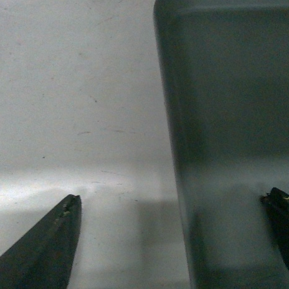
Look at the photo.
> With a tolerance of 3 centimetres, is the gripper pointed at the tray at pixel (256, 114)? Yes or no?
No
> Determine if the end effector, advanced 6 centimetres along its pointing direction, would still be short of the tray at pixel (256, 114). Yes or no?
No
